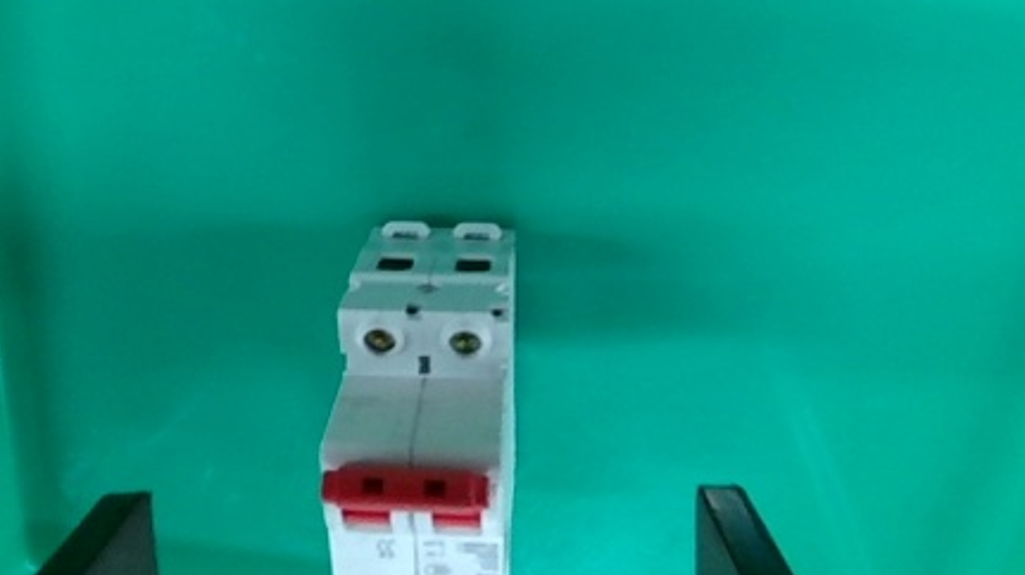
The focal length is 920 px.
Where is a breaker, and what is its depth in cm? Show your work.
Pixel: (419, 428)
Opposite edges: (332, 414), (513, 420)
Apparent size = √((513 − 332)² + (420 − 414)²) = 181 px
Actual size ≈ 3.6 cm
Depth = focal length × actual size ÷ apparent size = 920 × 3.6 ÷ 181 = 18.3 cm
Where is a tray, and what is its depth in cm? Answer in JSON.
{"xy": [857, 153], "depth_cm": 21.1}
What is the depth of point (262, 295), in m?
0.24
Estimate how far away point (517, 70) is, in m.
0.21
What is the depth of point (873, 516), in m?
0.25
